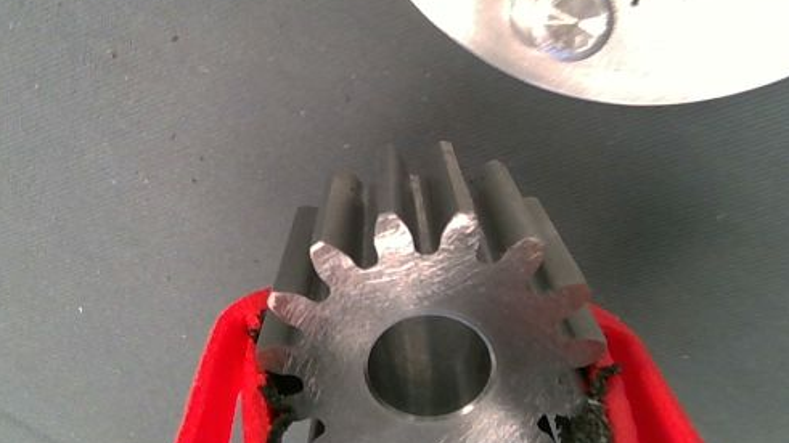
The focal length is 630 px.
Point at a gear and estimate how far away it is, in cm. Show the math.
Pixel: (434, 331)
Edge pixels: (296, 395), (567, 252)
Span in pixels = sqrt((567 - 296)^2 + (395 - 252)^2) = 306 px
Physical span ≈ 3.7 cm
Distance from the camera = focal length * physical span / span in pixels = 630 * 3.7 / 306 = 7.6 cm
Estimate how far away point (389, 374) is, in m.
0.080
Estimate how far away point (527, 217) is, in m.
0.075
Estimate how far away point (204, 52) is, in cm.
14.4
